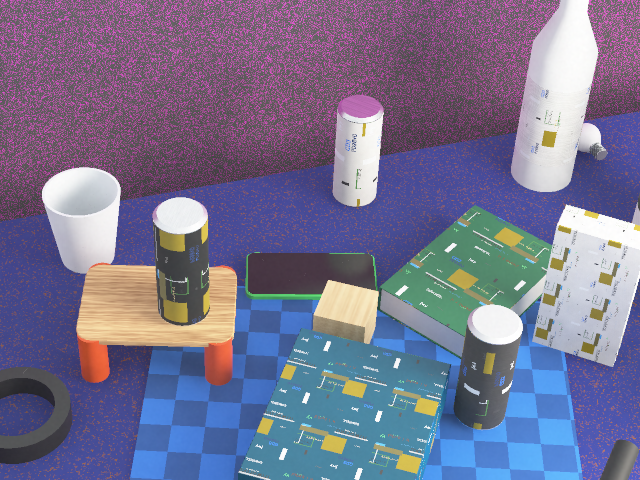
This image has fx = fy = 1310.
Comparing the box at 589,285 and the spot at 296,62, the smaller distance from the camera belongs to the box at 589,285.
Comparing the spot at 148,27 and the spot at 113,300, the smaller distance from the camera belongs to the spot at 113,300.
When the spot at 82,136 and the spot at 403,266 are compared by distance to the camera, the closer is the spot at 403,266.
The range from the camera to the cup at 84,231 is 143cm.
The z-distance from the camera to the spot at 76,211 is 150cm.
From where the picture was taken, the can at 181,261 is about 127cm away.
